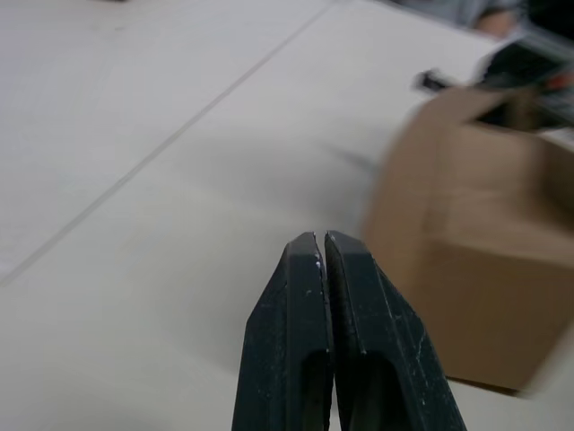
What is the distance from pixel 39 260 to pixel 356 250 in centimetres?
21.0

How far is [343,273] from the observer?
7.0 centimetres

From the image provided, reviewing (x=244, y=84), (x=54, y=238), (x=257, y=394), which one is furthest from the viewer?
(x=244, y=84)

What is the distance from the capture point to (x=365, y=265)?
0.072 meters

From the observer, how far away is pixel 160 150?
28.4cm

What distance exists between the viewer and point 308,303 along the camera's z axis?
0.212 ft

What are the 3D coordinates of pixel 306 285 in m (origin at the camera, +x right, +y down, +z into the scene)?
(0.004, 0.014, 0.068)

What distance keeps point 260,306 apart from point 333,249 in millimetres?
23

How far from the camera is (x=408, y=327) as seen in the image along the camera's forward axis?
63 millimetres

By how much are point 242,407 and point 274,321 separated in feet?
0.050

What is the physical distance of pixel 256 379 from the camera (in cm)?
5.7

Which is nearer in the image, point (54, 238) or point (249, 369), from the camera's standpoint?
point (249, 369)

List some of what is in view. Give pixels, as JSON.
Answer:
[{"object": "small cardboard box", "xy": [475, 260]}]

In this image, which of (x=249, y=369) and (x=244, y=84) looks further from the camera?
(x=244, y=84)

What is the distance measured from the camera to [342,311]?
0.066 meters

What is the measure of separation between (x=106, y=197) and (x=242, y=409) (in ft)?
0.753

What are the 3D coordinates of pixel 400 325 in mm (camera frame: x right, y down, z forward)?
(20, 20, 63)

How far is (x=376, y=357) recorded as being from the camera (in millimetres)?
57
